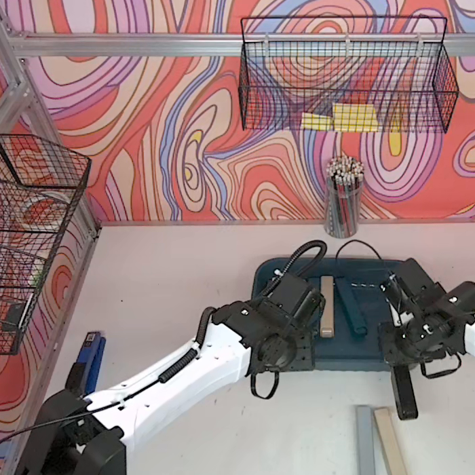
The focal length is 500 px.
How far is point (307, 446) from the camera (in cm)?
87.5
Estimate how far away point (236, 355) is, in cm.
55.4
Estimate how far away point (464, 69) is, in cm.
97.9
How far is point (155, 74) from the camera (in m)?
0.972
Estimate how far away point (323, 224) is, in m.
1.201
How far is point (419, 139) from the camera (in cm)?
109.8
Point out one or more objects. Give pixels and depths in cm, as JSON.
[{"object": "clear cup of pencils", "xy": [344, 193], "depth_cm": 109.3}, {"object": "grey bar", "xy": [365, 416], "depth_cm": 87.8}]
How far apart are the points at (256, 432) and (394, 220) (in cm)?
63.7
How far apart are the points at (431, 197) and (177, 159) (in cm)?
60.9
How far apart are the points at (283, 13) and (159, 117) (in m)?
0.337
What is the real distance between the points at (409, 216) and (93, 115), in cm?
75.9
